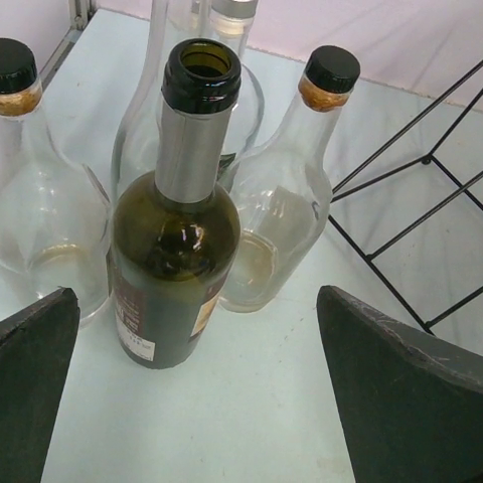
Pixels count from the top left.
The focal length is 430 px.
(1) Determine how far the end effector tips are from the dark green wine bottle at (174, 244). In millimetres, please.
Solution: 74
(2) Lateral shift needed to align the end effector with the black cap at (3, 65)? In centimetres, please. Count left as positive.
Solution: 8.5
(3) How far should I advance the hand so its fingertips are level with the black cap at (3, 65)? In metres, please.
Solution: 0.102
